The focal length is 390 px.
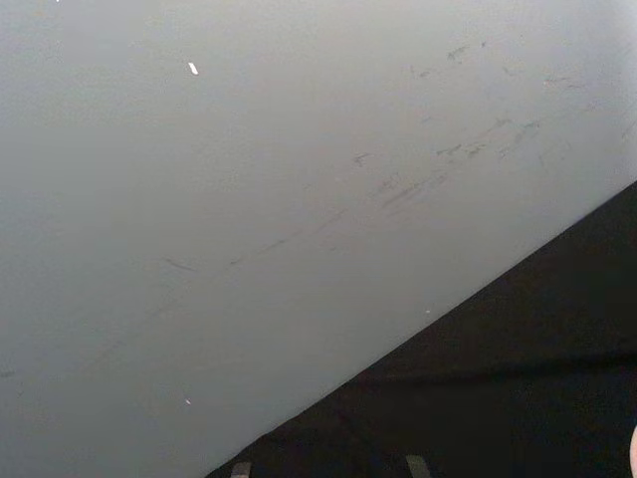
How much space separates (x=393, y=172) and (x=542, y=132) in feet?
0.705

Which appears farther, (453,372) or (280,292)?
(280,292)

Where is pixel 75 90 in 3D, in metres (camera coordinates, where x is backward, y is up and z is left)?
(-0.313, 0.115, 0.198)

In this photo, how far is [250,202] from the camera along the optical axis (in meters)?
0.368

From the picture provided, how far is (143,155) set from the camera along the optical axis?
0.334 m

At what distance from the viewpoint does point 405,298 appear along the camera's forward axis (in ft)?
1.419

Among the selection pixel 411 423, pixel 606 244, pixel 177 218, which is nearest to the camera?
pixel 411 423

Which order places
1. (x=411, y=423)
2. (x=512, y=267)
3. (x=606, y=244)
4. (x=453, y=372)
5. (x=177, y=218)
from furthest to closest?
(x=512, y=267) → (x=606, y=244) → (x=177, y=218) → (x=453, y=372) → (x=411, y=423)

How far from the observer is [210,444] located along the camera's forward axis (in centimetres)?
37.4

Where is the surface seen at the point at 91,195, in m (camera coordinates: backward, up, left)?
(-0.323, 0.031, 0.190)

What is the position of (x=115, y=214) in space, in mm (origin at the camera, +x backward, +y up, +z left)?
(-331, 16, 173)

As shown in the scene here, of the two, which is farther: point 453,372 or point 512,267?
point 512,267

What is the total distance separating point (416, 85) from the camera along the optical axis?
1.360 ft

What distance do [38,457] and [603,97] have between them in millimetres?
733

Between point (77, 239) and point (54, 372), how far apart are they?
11.4 centimetres

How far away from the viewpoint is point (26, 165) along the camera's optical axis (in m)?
0.306

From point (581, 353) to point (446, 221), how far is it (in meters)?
0.194

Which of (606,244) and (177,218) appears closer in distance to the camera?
(177,218)

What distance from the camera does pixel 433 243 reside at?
43.9cm

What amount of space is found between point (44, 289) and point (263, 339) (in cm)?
19.1

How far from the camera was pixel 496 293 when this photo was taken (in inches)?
15.18

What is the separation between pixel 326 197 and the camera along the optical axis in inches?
15.45

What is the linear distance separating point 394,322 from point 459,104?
252 millimetres
